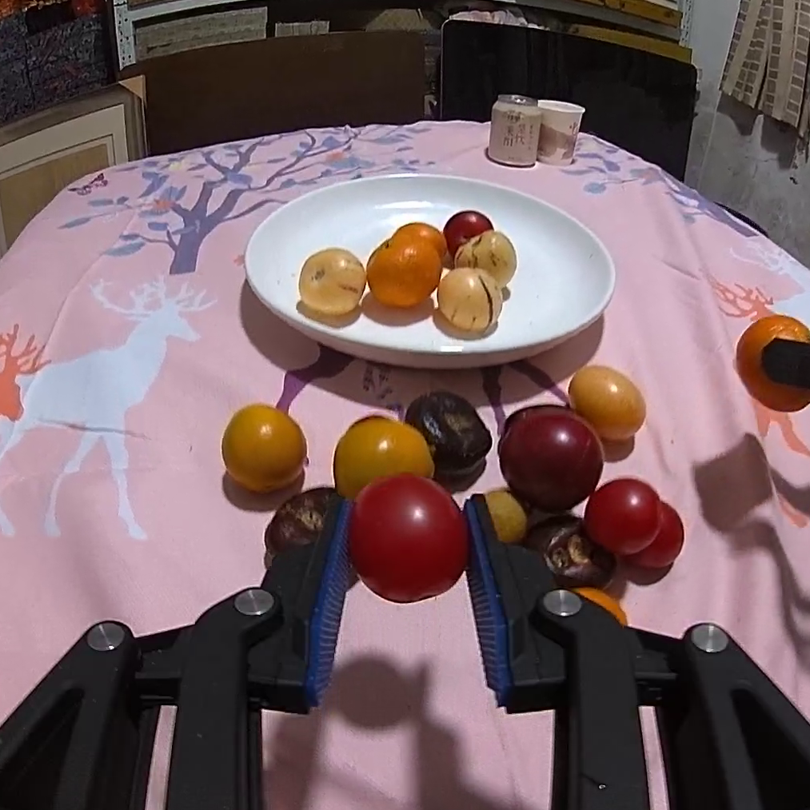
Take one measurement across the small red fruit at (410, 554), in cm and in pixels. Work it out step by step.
Actual size ≈ 3.0 cm
Opposite edges: (395, 477), (420, 600)
Apparent size = √((420 - 395)² + (600 - 477)²) = 126 px
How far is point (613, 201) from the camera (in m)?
0.507
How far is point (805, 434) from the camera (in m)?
0.244
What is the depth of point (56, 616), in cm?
15.1
